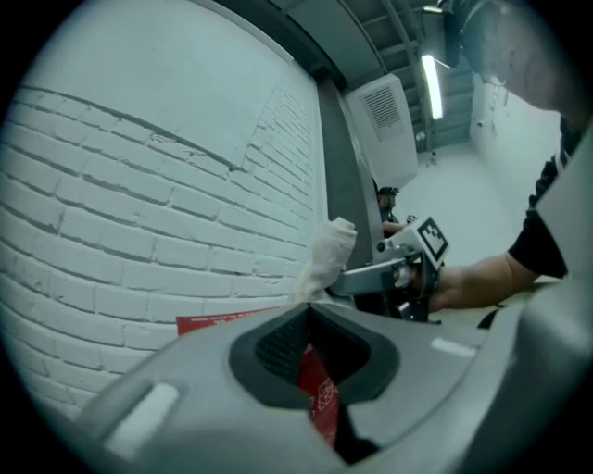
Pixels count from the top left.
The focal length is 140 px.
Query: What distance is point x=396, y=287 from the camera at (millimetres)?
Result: From the lens, point x=396, y=287 is about 134 millimetres away.
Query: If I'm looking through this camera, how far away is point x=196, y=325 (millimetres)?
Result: Point x=196, y=325 is at a depth of 184 millimetres.
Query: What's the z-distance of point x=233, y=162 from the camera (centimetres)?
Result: Relative to the camera, point x=233, y=162 sits at a depth of 36.6 centimetres.
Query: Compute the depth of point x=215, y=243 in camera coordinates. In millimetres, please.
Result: The range from the camera to point x=215, y=243 is 307 millimetres.
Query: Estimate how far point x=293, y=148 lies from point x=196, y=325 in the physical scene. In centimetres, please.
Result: The actual distance between point x=196, y=325 and point x=293, y=148 is close to 72.9 centimetres.
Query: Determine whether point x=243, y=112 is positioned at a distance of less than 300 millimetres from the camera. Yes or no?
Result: No.
